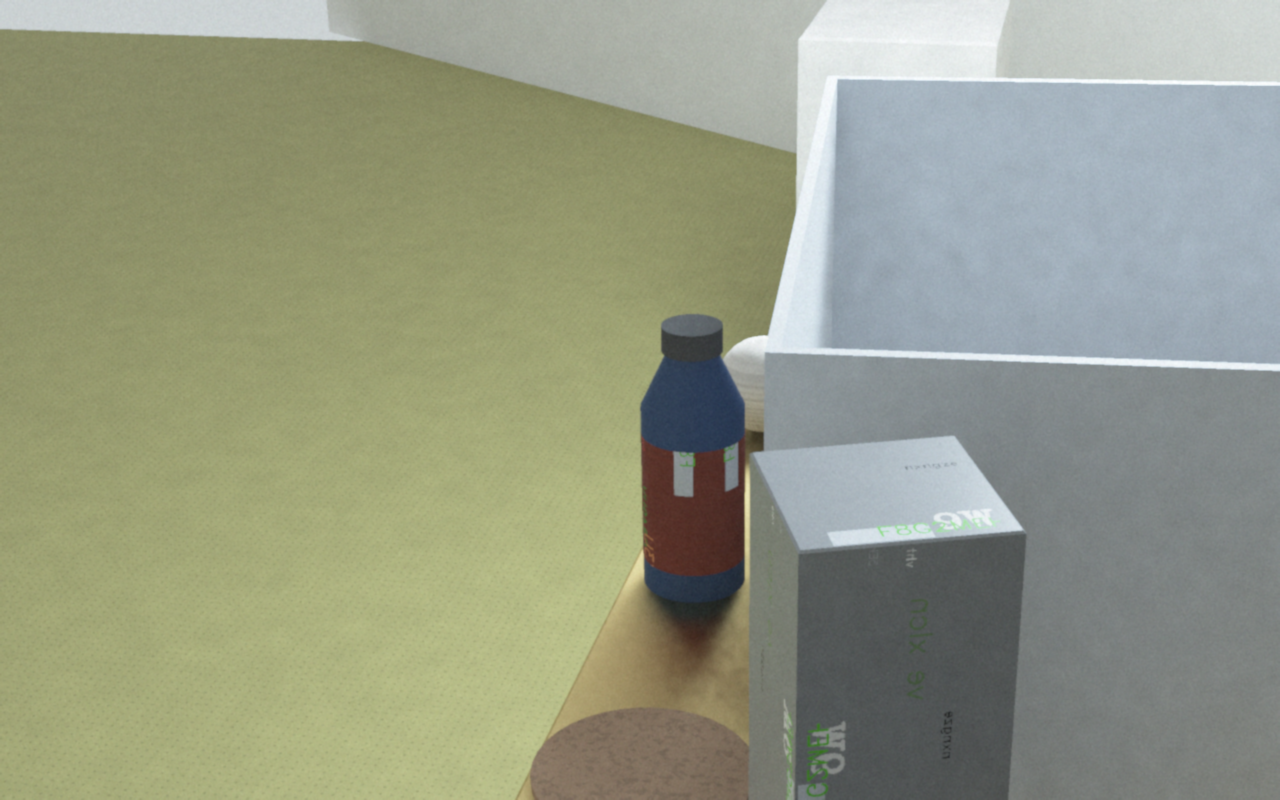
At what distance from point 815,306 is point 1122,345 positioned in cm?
25.1

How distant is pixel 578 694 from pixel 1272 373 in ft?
1.190

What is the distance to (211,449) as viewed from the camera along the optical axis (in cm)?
299.7

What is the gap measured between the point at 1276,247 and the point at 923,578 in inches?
22.03

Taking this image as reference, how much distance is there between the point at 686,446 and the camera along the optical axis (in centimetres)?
89.9

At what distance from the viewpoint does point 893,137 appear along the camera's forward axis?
1015mm

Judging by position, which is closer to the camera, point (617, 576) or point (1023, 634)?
point (1023, 634)

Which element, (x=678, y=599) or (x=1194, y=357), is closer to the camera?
(x=678, y=599)

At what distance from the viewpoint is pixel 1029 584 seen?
26.37 inches

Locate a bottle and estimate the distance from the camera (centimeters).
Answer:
(693, 467), 90.4 centimeters

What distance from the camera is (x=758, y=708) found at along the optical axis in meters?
0.603

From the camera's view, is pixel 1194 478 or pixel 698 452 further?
pixel 698 452

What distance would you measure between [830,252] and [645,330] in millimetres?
2432

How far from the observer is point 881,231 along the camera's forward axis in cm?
103.7

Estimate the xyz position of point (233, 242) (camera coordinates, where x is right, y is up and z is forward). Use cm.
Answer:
(-85.7, 33.2, 395.7)

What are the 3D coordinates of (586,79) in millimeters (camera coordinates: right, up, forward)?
(-142, 852, 4991)

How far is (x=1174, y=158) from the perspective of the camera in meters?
0.997

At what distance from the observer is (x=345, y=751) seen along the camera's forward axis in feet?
7.240
